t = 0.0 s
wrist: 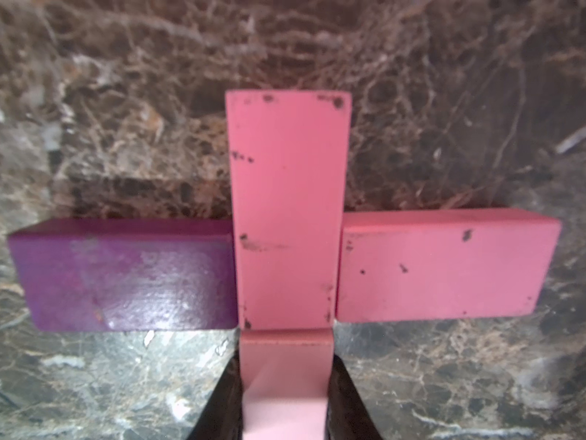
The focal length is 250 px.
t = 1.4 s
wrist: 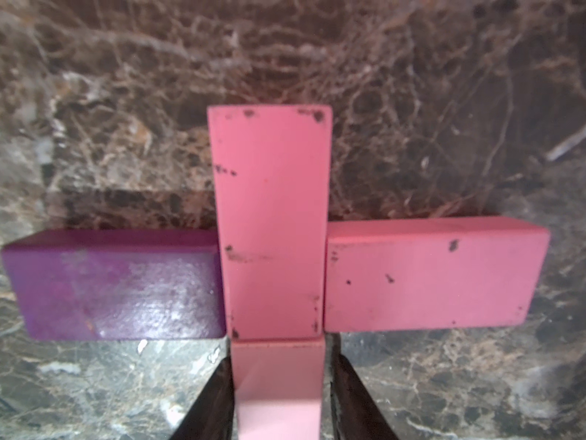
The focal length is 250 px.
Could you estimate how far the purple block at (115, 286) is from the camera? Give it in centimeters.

roughly 6.7 centimetres

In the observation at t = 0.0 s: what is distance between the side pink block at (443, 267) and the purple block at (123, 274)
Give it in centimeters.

roughly 9.0 centimetres

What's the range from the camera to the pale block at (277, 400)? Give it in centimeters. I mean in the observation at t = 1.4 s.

roughly 8.1 centimetres

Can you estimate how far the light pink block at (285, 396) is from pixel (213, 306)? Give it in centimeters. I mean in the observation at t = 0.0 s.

roughly 3.9 centimetres

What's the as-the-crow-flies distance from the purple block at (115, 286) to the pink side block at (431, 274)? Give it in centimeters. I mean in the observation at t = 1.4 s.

roughly 9.0 centimetres

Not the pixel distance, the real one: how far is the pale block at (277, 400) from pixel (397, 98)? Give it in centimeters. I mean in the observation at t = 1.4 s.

roughly 9.5 centimetres

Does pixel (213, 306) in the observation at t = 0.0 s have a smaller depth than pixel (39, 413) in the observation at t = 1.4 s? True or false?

true

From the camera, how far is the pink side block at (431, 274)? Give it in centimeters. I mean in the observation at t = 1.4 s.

roughly 7.2 centimetres

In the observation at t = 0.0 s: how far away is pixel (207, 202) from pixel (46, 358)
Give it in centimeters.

roughly 8.6 centimetres

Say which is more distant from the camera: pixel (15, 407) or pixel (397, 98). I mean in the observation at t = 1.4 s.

pixel (15, 407)

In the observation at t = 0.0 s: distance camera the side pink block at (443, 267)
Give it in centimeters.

roughly 7.3 centimetres

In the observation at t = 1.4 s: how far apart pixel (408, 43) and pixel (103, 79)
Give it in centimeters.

roughly 8.2 centimetres

